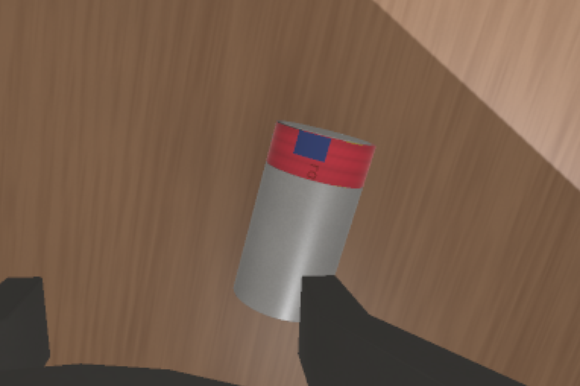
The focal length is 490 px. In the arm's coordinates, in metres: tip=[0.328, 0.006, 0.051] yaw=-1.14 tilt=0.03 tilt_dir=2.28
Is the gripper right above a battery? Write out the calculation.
Battery: at (299, 215)
Spot straight below the gripper: (191, 239)
Offset right in the image ~ 0.035 m
Offset up in the image ~ 0.019 m
Image right, in the arm's axes = (cos(yaw), sin(yaw)) = (cos(-1.14), sin(-1.14)) = (0.418, -0.909)
Image up, in the arm's axes = (-sin(yaw), cos(yaw)) = (0.909, 0.418)
Move = offset right * image right + offset up * image up = 0.035 * (0.418, -0.909) + 0.019 * (0.909, 0.418) = (0.032, -0.024) m
New position = tip + move = (0.328, 0.006) + (0.032, -0.024) = (0.360, -0.018) m
Length of the move = sqrt(0.032**2 + (-0.024)**2) = 0.040 m
Lined up (within 0.02 m)? 0.040 >= 0.02, so no
